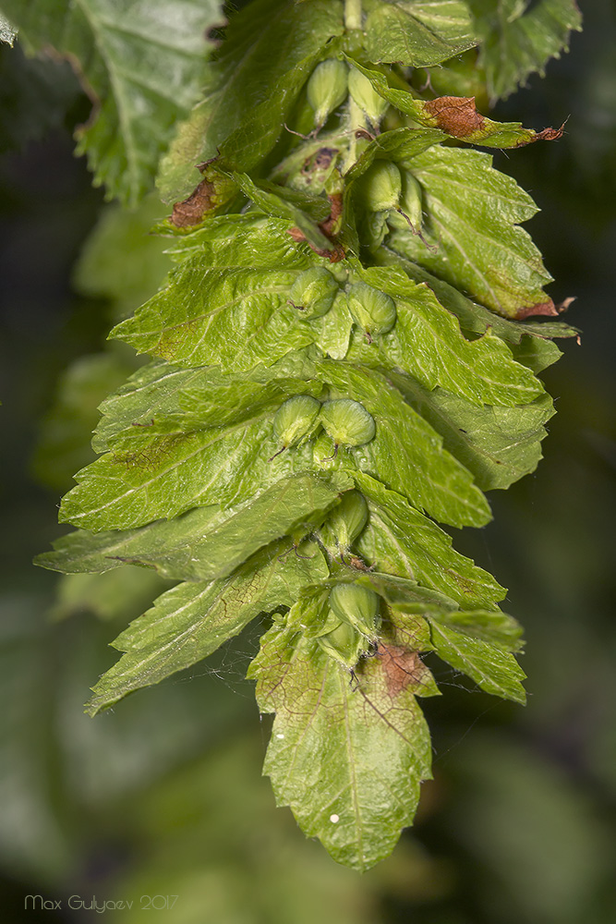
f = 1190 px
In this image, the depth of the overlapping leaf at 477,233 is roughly 0.080 m.
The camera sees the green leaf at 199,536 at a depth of 0.077 m.
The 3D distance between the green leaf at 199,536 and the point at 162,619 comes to 0.007 m.
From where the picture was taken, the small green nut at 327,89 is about 0.077 m away.
